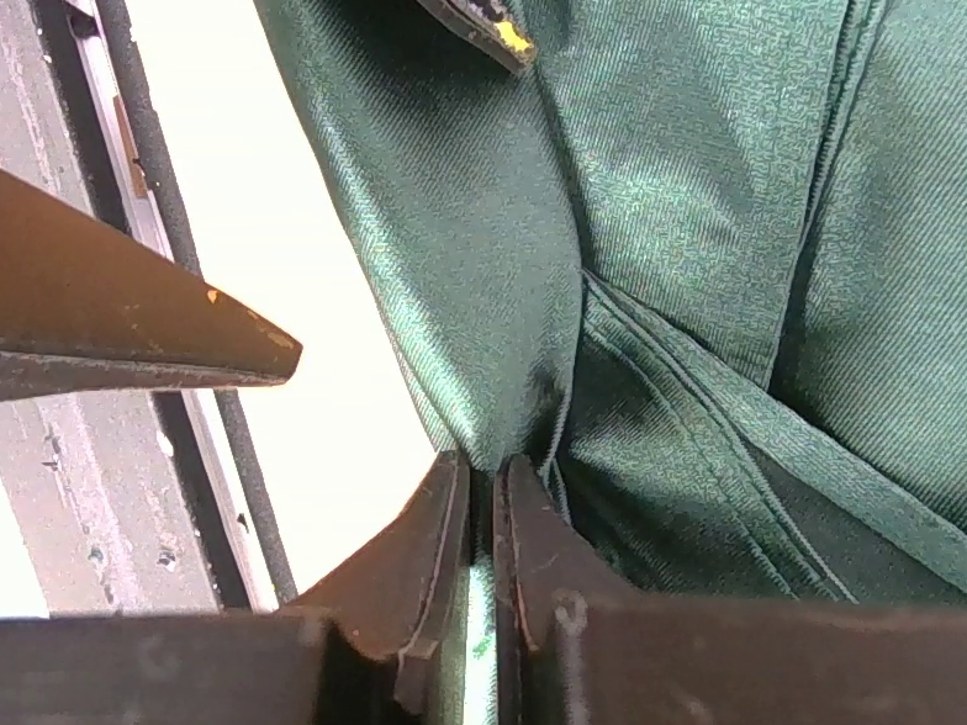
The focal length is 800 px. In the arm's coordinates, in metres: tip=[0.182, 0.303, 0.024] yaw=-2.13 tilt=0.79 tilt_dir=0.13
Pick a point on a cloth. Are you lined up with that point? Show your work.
Cloth: at (820, 262)
Where the gripper would land if lowered vertically: (510, 450)
Error right in the picture ≈ 0.054 m
Error up in the picture ≈ 0.041 m
Picture right, in the arm's axes = (cos(yaw), sin(yaw)) = (cos(-2.13), sin(-2.13)) = (-0.531, -0.848)
Picture up, in the arm's axes = (-sin(yaw), cos(yaw)) = (0.848, -0.531)
Move = error right × picture right + error up × picture up = 0.054 × (-0.531, -0.848) + 0.041 × (0.848, -0.531) = (0.006, -0.068) m
Goal = tip + move = (0.182, 0.303) + (0.006, -0.068) = (0.188, 0.235) m
Length of the move = √(0.006² + (-0.068)²) = 0.068 m
Lined up (within 0.02 m)? 0.068 ≥ 0.02, so no
